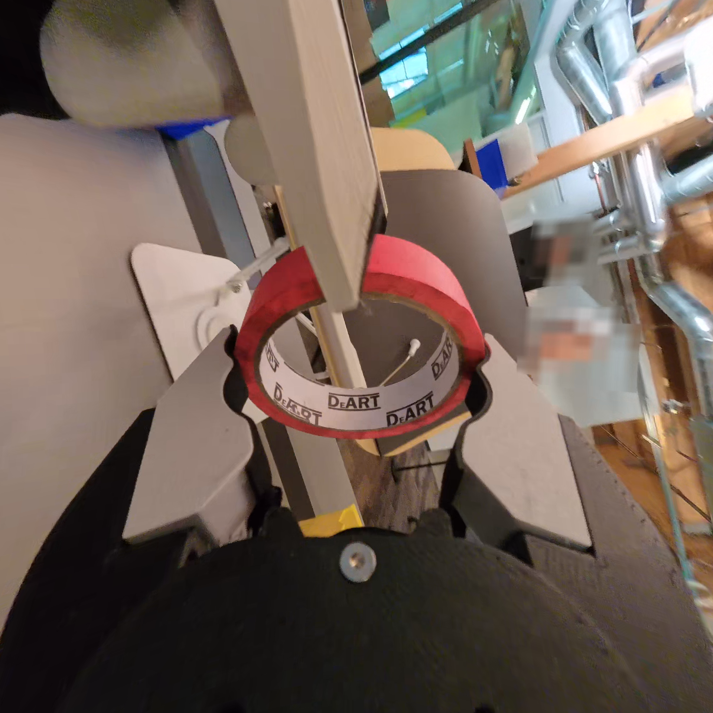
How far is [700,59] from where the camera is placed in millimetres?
1663

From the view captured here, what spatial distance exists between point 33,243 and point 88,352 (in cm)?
8.9

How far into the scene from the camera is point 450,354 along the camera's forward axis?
0.413 ft

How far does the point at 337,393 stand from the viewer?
157 millimetres

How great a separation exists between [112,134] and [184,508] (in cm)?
42.4

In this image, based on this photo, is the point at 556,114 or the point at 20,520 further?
the point at 556,114

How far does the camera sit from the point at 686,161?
8.278 feet

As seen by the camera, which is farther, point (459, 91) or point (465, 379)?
point (459, 91)

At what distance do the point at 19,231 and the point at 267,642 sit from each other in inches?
12.67

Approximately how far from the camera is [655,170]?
7.097 ft

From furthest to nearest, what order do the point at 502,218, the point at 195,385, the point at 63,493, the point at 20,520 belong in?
the point at 502,218, the point at 63,493, the point at 20,520, the point at 195,385

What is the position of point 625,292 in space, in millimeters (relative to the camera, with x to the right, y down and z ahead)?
(3114, -740, 3457)

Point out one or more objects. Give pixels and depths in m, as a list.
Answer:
- roll [420,270]: 0.090 m

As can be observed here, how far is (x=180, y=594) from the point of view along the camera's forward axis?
0.150 feet

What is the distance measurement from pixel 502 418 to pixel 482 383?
1.6 cm

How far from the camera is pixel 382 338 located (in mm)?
305

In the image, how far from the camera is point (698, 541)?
153.04 inches

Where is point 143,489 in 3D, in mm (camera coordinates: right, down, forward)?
(-46, 29, 64)
